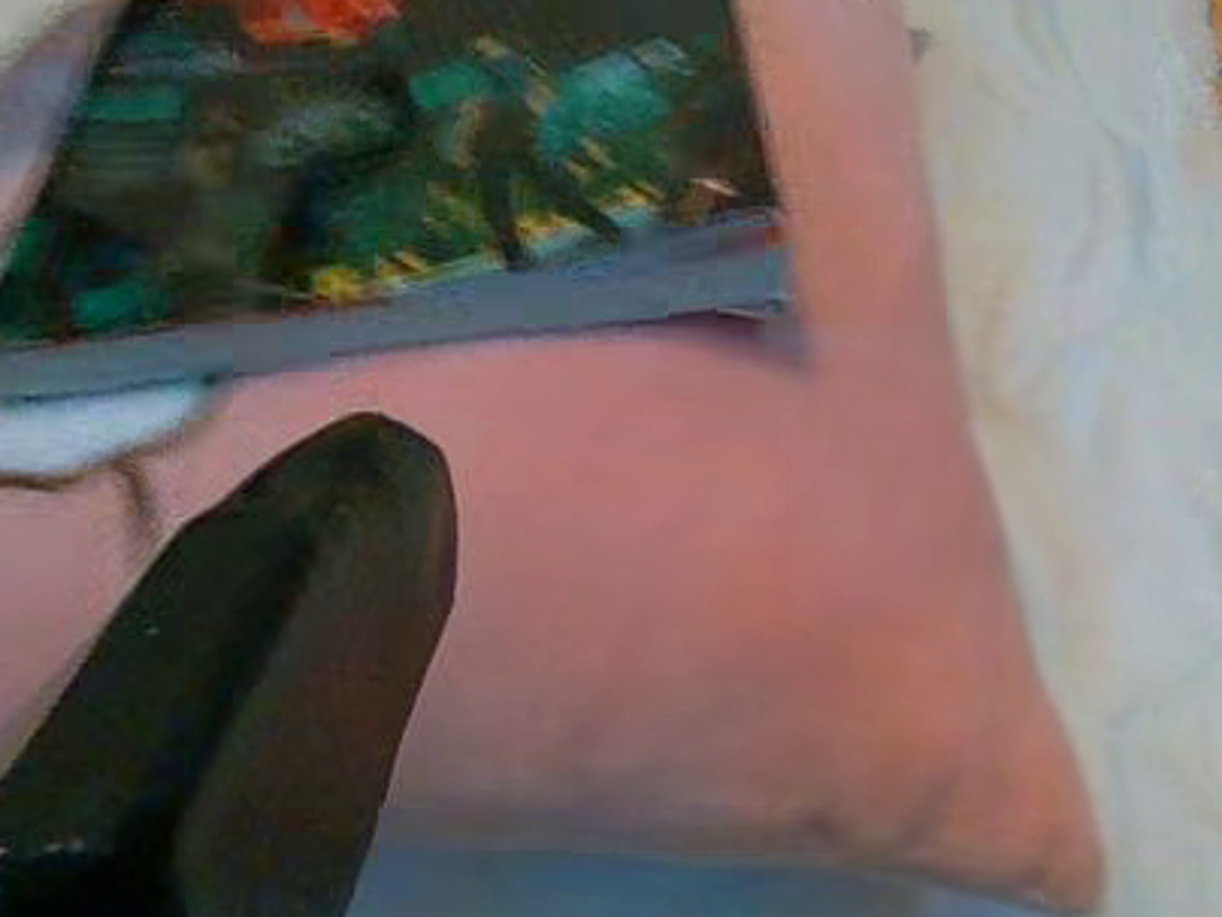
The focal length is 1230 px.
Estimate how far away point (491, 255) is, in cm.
21.5
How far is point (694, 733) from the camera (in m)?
0.200
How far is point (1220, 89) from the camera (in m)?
0.469
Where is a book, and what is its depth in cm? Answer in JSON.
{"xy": [418, 92], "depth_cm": 25.3}
